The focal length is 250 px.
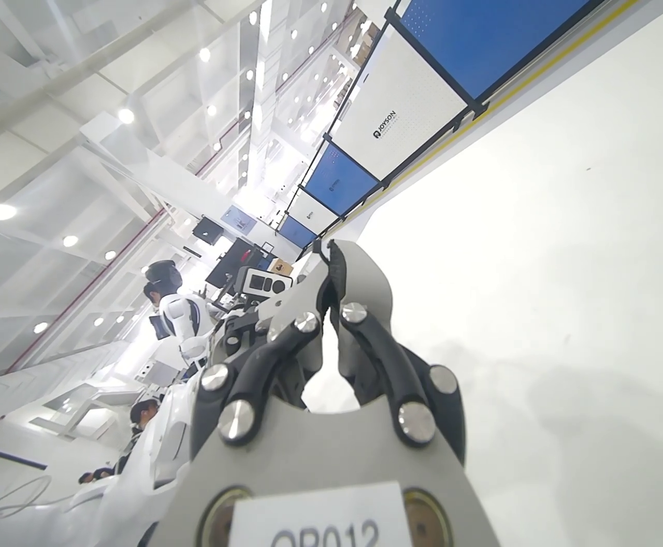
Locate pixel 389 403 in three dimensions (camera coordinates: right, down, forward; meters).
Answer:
(0.015, 0.041, 0.066)

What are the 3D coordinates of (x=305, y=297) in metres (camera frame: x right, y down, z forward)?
(-0.013, 0.017, 0.105)

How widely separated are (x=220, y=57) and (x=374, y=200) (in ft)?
15.76

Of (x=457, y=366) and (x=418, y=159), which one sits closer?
(x=457, y=366)

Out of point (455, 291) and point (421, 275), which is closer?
point (455, 291)

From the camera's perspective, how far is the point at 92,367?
5.49m

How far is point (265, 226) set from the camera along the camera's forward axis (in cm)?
506.9

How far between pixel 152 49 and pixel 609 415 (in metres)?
6.72

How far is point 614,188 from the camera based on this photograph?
0.20m

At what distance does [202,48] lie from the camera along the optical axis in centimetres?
455.2

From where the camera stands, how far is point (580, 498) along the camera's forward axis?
0.12m

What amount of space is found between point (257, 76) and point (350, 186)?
4.17 meters

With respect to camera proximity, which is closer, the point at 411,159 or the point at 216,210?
the point at 411,159

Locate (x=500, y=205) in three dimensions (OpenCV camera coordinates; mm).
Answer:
(214, -70, 305)

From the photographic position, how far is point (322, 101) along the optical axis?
20.310ft

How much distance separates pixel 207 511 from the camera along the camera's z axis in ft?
0.16

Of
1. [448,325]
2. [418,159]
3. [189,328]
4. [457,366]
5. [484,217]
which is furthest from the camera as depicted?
[418,159]

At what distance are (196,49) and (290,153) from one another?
2.68 metres

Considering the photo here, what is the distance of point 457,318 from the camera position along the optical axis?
0.845ft

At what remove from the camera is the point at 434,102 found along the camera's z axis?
215.8cm

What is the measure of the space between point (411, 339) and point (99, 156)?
20.924 feet

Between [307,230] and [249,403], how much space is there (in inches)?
195.53

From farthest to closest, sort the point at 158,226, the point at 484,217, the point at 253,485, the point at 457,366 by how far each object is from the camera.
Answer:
the point at 158,226 > the point at 484,217 > the point at 457,366 > the point at 253,485
